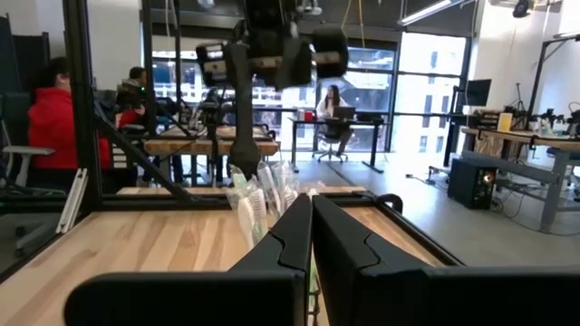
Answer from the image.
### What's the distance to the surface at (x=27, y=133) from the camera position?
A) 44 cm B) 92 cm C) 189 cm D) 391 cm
C

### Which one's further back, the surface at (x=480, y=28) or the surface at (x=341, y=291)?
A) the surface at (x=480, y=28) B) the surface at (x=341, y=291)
A

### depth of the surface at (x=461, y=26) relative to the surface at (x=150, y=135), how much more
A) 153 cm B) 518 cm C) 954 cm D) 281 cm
D

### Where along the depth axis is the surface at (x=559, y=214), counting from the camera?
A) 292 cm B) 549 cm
A

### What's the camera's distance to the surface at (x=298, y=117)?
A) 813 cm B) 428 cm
B

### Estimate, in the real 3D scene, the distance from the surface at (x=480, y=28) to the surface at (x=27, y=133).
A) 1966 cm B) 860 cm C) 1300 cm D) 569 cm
D

